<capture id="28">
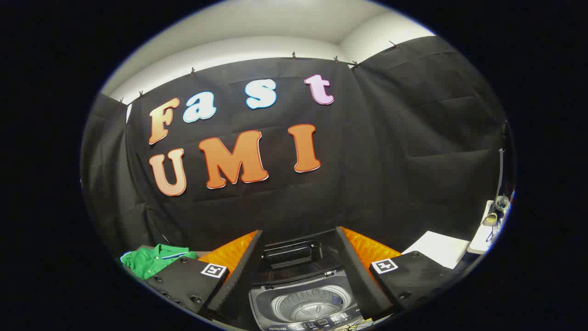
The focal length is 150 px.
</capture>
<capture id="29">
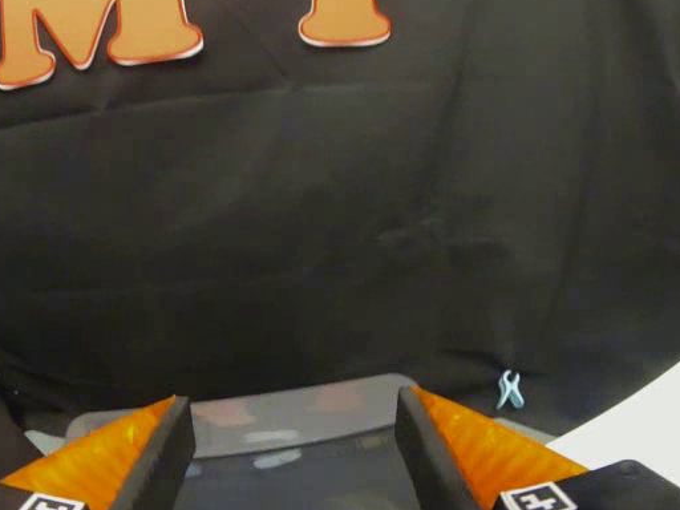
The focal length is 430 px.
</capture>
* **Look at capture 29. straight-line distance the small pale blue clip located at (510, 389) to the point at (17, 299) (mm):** 1246
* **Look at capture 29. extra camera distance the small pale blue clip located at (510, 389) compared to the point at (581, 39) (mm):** 382
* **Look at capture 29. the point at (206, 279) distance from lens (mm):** 814
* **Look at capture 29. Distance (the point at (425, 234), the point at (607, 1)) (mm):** 729
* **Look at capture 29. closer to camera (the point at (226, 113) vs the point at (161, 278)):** point at (226, 113)
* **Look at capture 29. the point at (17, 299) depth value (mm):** 749
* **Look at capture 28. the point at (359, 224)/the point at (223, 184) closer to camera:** point at (223, 184)
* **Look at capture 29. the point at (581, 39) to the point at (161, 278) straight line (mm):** 1033
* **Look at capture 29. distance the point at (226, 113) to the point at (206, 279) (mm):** 364
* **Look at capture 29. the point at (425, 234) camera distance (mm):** 873
